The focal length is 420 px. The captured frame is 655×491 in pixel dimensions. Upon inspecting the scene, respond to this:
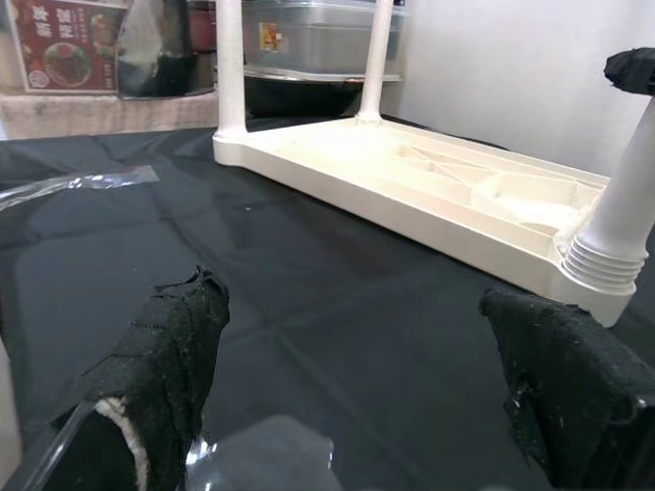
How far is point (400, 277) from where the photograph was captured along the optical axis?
365 mm

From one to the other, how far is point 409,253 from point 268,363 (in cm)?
20.0

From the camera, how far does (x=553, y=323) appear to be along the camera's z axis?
0.078 metres

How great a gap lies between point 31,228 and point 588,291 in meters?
0.477

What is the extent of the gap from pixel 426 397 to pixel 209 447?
12.3 cm

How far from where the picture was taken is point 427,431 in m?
0.223

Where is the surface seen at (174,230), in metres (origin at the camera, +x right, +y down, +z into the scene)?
(-0.145, -0.014, 0.399)

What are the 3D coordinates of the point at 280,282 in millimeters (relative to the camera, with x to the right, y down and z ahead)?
(-37, 30, 340)

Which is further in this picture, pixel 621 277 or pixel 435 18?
pixel 435 18

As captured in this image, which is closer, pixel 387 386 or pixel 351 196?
pixel 387 386

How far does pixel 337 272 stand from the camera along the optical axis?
14.31 inches

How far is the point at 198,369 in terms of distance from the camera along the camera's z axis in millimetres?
82

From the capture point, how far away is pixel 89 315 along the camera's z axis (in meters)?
0.287

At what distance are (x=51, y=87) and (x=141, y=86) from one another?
0.587 ft

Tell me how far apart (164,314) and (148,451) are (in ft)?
0.075

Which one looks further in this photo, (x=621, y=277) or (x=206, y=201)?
(x=206, y=201)

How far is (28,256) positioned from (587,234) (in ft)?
1.462

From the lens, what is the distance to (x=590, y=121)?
71.8cm

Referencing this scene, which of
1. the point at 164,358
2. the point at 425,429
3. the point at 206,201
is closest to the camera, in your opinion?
the point at 164,358

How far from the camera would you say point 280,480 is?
0.634 feet

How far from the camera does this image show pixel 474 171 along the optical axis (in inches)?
21.81

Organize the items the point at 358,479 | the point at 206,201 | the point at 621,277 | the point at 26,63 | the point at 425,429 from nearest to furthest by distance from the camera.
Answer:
1. the point at 358,479
2. the point at 425,429
3. the point at 621,277
4. the point at 206,201
5. the point at 26,63

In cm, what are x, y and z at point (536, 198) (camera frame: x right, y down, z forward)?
(26.7, -6.0, 52.9)
